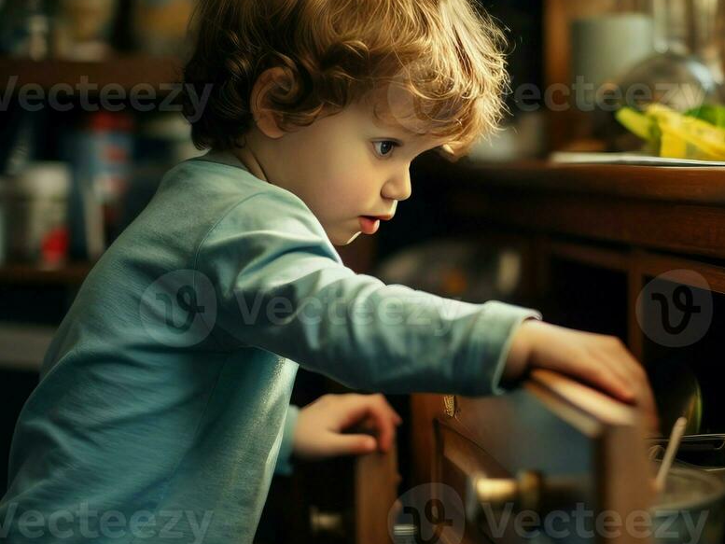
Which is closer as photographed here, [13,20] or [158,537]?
[158,537]

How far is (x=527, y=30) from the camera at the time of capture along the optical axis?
6.28ft

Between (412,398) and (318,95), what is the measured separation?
10.9 inches

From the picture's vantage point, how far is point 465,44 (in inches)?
43.3

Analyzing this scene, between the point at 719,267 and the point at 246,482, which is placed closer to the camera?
the point at 719,267

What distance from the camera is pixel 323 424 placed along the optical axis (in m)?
1.11

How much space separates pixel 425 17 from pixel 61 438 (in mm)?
472

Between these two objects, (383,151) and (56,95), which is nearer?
(383,151)

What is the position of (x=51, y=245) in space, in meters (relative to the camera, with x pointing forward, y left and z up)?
(1.91, 0.47, 0.04)

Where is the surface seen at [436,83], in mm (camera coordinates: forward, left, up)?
(1038, -63, 161)

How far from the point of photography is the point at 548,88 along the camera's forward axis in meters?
1.76

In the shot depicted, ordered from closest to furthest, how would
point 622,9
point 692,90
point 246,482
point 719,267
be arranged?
1. point 719,267
2. point 246,482
3. point 692,90
4. point 622,9

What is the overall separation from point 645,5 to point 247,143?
2.85ft

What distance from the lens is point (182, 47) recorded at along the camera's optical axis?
1922 millimetres

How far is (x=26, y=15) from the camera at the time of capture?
192cm

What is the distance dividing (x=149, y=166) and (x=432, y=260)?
48cm

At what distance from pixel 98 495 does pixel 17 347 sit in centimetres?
105

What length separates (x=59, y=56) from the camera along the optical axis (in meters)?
1.92

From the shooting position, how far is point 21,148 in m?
1.99

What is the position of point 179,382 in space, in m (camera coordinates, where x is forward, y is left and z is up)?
(1.01, 0.15, -0.09)

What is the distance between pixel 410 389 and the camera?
30.1 inches

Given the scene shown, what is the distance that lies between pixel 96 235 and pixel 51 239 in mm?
66

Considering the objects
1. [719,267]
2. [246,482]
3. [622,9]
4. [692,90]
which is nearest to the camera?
[719,267]
